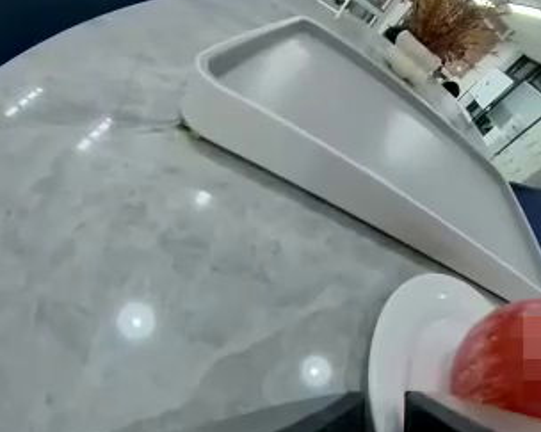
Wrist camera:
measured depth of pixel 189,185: 13.5 centimetres
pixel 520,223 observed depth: 25.9 centimetres
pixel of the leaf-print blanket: Not found
